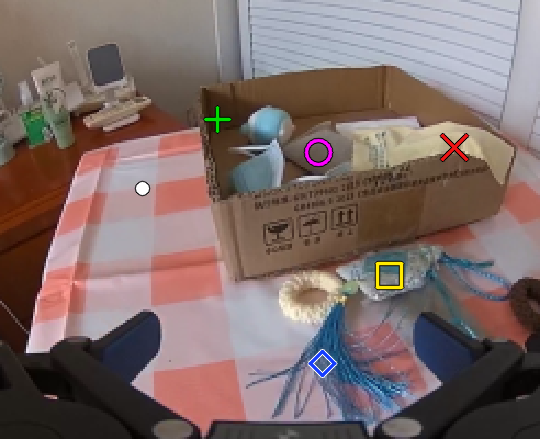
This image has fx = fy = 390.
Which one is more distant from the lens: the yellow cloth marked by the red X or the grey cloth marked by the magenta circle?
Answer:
The grey cloth.
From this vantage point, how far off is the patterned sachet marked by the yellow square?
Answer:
~245 millimetres.
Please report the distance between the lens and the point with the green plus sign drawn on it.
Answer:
~454 millimetres.
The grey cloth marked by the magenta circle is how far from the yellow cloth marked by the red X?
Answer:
~136 millimetres.
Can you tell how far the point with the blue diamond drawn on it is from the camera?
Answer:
~230 millimetres.
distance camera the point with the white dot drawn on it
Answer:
~397 millimetres.
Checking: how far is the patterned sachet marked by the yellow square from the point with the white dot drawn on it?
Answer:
~270 millimetres.
